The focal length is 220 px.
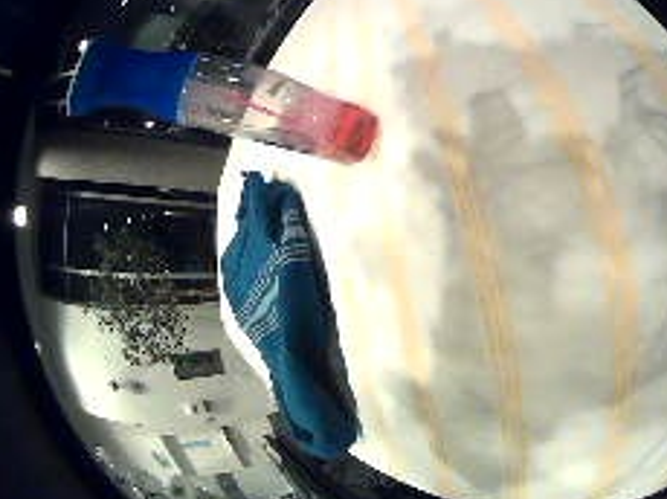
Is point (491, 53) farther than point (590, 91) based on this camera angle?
Yes

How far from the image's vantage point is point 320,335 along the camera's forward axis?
21.1cm

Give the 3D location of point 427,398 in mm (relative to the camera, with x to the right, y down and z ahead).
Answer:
(59, 113, 135)

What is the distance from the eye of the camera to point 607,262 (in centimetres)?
4.5

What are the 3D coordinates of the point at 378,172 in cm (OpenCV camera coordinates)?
(3.4, -6.2, 16.8)

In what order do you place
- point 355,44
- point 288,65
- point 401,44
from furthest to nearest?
1. point 288,65
2. point 355,44
3. point 401,44

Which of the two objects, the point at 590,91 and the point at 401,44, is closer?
the point at 590,91

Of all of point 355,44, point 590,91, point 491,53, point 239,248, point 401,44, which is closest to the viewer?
point 590,91

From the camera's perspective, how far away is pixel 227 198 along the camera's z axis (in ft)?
2.986

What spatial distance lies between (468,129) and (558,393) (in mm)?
164

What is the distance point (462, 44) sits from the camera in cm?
9.5

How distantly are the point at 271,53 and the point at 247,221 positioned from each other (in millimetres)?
3139

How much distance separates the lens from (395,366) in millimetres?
159

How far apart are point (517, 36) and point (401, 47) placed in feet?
0.363

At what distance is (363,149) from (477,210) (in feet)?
0.350

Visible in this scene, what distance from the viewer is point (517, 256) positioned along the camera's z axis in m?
0.083

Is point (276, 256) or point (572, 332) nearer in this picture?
point (572, 332)

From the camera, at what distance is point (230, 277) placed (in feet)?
1.234

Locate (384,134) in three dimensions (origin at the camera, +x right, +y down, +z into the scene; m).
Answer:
(0.037, -0.093, 0.161)

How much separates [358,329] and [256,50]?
331.8 centimetres

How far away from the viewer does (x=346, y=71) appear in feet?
0.703

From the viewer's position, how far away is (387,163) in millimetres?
159

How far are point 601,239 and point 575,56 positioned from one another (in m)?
0.105
